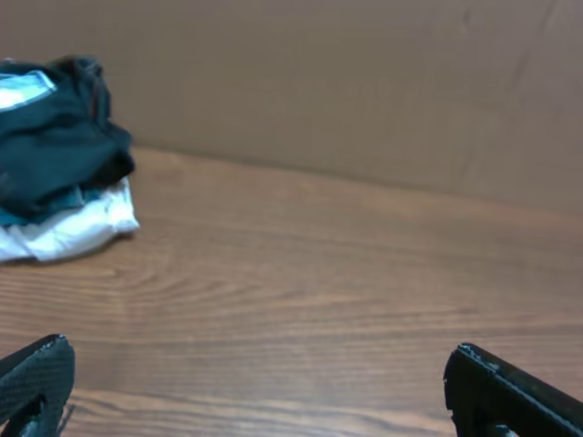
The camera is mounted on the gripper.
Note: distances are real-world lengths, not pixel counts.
Distance from point 443,172 to point 52,175? Round it.
Answer:
54 centimetres
Between point 326,344 and point 456,397, how far is it? Round it.
Answer:
My estimate is 27 centimetres.
Point 326,344 vs point 456,397, which is nearer the lens?
Answer:
Point 456,397 sits closer.
Next, the distance between point 299,205 and point 182,91. Round it.
Answer:
The distance is about 22 centimetres.
Verify: point 52,175 has smaller depth from the camera than point 182,91. Write 1 for yes and 0 for no.
Answer:
1
Point 132,245 closer than 21 centimetres to the lens? Write 1 for yes and 0 for no.
Answer:
0
